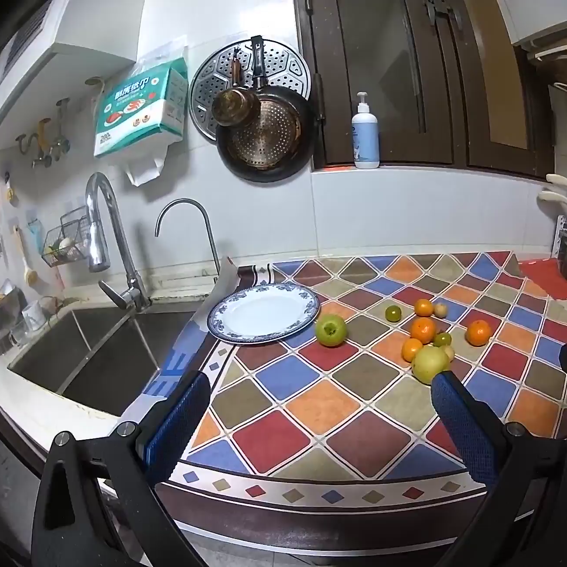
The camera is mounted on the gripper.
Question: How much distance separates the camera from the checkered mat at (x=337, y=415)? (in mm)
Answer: 291 mm.

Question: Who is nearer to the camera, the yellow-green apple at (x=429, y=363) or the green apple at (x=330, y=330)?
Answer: The yellow-green apple.

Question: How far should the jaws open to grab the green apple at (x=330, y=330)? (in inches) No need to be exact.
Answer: 2 in.

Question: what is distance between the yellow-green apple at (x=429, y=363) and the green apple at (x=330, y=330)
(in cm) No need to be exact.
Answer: 15 cm.

